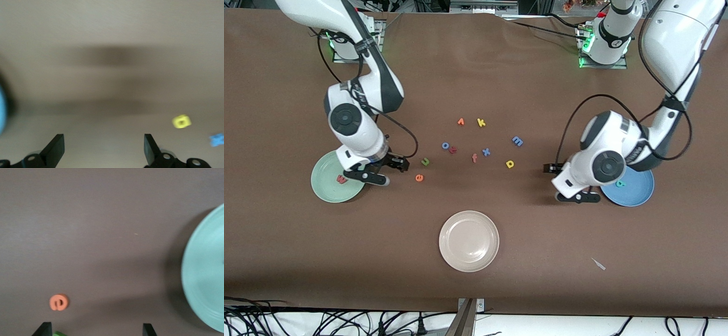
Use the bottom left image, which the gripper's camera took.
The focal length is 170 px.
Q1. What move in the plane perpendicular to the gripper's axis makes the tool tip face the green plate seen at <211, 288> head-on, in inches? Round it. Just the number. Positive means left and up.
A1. [-7, 1]

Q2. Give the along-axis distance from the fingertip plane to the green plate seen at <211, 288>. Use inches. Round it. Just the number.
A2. 3

